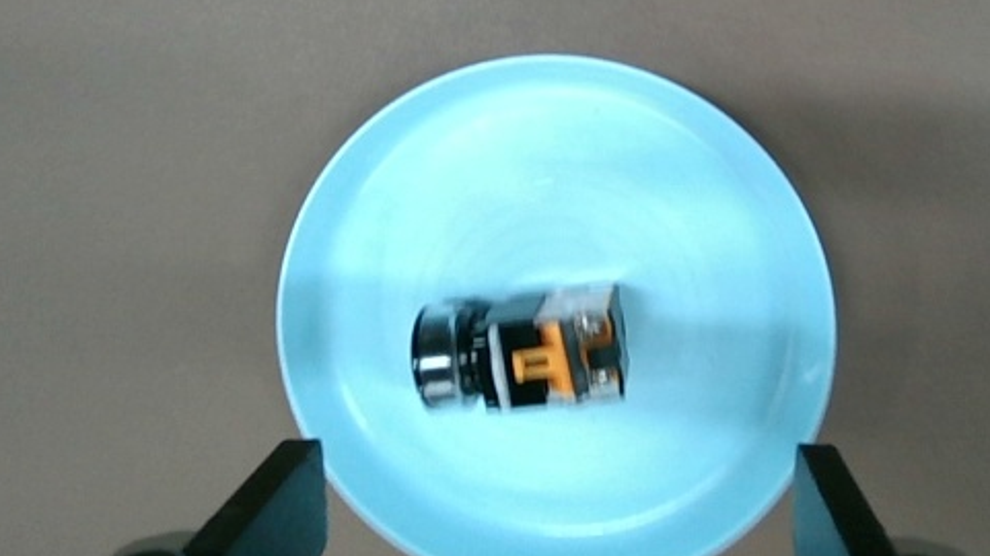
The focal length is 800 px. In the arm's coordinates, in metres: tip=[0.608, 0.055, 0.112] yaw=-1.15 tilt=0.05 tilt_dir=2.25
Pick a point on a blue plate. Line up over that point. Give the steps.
Blue plate: at (523, 171)
Where the gripper would land: (588, 361)
Offset right in the image ~ -0.023 m
Offset up in the image ~ 0.057 m
Image right, in the arm's axes = (cos(yaw), sin(yaw)) = (cos(-1.15), sin(-1.15)) = (0.408, -0.913)
Image up, in the arm's axes = (-sin(yaw), cos(yaw)) = (0.913, 0.408)
Move = offset right * image right + offset up * image up = -0.023 * (0.408, -0.913) + 0.057 * (0.913, 0.408) = (0.043, 0.044) m
Goal = tip + move = (0.608, 0.055) + (0.043, 0.044) = (0.651, 0.099) m
Distance to move = sqrt(0.043**2 + 0.044**2) = 0.062 m
Lined up before moving (within 0.02 m)? 0.062 >= 0.02, so no
